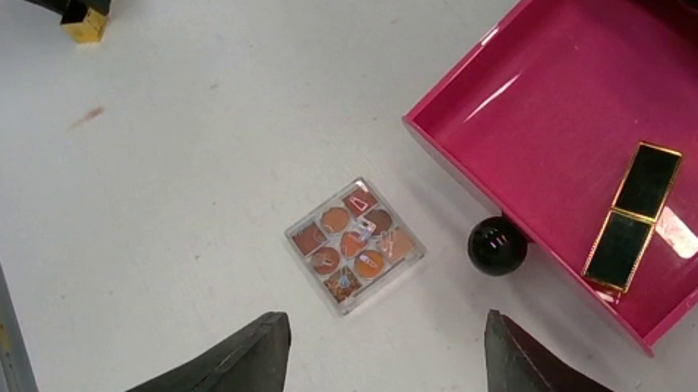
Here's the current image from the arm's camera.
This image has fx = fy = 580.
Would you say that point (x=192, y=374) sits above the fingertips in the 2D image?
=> No
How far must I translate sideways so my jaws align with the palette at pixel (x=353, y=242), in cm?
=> Left by 3.2 centimeters
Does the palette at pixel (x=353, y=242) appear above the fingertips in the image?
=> Yes
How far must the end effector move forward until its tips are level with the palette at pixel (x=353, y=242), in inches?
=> 6.6 inches
